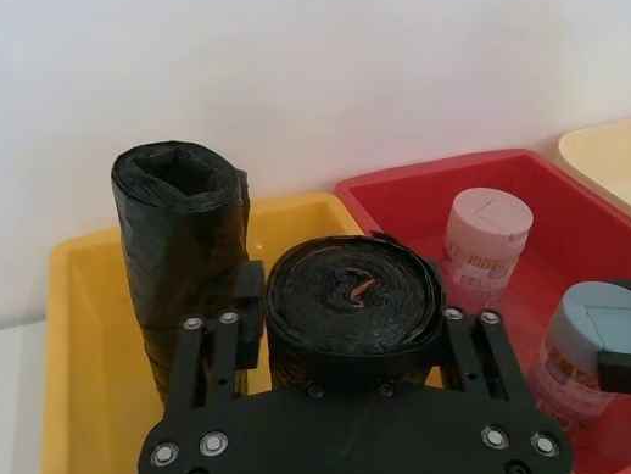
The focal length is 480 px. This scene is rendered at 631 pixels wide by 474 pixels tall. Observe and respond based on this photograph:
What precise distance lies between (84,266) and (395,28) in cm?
24.9

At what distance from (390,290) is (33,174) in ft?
0.79

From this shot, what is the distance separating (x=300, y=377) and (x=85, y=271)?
0.21 meters

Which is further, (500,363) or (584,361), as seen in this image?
(584,361)

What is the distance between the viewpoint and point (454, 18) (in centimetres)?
32.2

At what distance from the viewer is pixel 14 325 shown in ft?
1.08

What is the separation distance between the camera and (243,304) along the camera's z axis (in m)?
0.15

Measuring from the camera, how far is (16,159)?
277mm

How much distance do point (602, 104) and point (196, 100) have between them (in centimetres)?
37.2

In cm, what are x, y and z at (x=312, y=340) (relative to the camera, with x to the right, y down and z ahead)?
(-0.1, 3.0, 14.0)

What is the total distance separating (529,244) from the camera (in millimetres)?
426

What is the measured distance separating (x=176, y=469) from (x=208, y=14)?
9.47 inches

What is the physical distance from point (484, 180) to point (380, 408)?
13.17 inches

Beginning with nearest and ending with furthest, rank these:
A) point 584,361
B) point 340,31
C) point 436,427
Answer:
point 436,427, point 584,361, point 340,31

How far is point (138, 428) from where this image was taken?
0.917 feet

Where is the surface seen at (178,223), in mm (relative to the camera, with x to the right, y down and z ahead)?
(-49, -5, 173)

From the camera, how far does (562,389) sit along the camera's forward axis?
10.05 inches

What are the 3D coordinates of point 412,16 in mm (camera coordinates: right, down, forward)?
(63, -144, 311)

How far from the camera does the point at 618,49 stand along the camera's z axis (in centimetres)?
40.5

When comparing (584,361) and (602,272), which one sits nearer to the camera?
(584,361)

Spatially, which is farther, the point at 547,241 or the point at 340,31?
the point at 547,241

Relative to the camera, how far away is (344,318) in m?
0.15

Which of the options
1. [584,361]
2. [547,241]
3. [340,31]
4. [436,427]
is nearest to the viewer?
[436,427]
